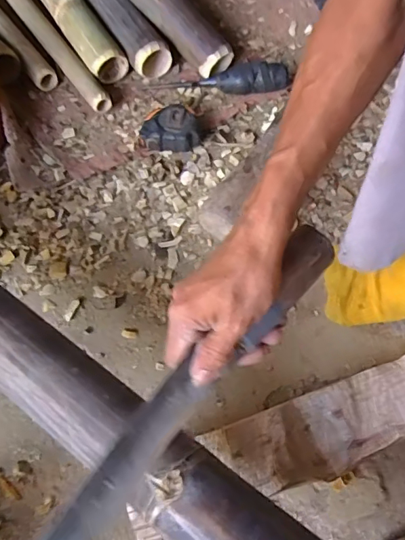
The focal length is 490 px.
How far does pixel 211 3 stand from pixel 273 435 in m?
0.59

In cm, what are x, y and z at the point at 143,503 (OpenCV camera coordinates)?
(-3.9, 15.8, 34.2)

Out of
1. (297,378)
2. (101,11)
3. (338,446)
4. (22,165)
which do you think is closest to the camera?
(338,446)

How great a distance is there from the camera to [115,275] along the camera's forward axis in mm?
545

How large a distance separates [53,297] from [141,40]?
336mm

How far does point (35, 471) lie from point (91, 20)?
54.0 cm

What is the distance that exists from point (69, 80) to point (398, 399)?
1.789 feet

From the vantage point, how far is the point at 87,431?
0.36 m

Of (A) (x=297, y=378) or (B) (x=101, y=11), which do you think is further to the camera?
(B) (x=101, y=11)

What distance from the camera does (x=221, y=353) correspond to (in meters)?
0.34

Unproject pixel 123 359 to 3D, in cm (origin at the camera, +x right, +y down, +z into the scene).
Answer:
(-7.9, 9.0, 50.8)

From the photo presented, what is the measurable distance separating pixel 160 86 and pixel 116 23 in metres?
0.10

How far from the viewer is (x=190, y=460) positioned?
34.9 cm

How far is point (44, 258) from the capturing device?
55.7 centimetres

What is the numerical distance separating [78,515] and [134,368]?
0.19 meters

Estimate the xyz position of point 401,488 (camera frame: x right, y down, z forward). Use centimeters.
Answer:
(18.3, 19.9, 44.9)

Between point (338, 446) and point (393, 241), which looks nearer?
point (393, 241)

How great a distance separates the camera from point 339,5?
0.32 metres

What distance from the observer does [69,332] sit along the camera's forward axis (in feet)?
1.71

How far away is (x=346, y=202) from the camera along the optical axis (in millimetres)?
566

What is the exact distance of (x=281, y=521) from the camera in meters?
0.33

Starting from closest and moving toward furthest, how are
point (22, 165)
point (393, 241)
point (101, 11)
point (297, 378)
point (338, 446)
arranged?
point (393, 241)
point (338, 446)
point (297, 378)
point (22, 165)
point (101, 11)

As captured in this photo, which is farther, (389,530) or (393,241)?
(389,530)
